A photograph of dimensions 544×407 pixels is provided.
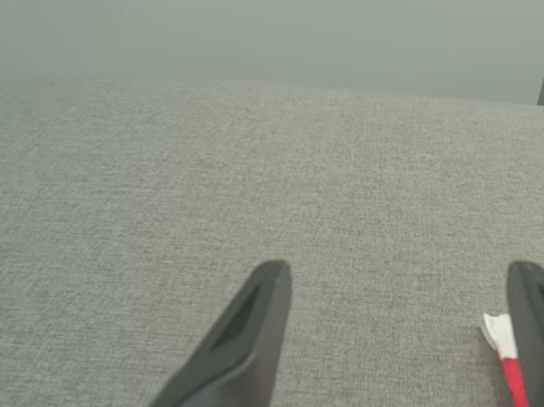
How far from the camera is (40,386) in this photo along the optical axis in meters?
0.198

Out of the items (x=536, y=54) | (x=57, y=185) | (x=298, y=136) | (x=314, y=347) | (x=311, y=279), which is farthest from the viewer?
(x=536, y=54)

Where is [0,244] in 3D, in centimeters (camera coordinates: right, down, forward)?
(-11.7, 1.9, 26.3)

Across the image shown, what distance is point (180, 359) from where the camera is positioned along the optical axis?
0.201 m

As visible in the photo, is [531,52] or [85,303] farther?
[531,52]

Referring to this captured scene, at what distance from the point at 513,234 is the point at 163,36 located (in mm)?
595

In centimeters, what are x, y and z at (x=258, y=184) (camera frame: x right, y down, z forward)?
(-0.6, -0.9, 28.9)

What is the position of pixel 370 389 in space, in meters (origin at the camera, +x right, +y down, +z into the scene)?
(0.034, 0.065, 0.183)

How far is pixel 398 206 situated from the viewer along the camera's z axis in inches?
10.51

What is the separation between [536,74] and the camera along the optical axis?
2.158 ft

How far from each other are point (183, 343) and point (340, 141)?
168mm

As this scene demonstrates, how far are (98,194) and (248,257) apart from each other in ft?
0.302

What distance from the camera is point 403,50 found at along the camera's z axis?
2.227 ft

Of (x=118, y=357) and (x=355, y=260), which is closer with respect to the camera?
(x=118, y=357)

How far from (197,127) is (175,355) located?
0.587 feet

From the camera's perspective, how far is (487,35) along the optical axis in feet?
2.117

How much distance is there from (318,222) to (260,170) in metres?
0.058

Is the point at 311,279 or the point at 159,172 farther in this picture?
the point at 159,172

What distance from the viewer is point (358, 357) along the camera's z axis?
0.636ft

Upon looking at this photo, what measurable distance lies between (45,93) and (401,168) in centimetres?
26.1

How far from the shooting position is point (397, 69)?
0.693 meters

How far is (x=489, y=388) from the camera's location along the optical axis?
177 millimetres

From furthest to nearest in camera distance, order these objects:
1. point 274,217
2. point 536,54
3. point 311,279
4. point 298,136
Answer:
point 536,54, point 298,136, point 274,217, point 311,279
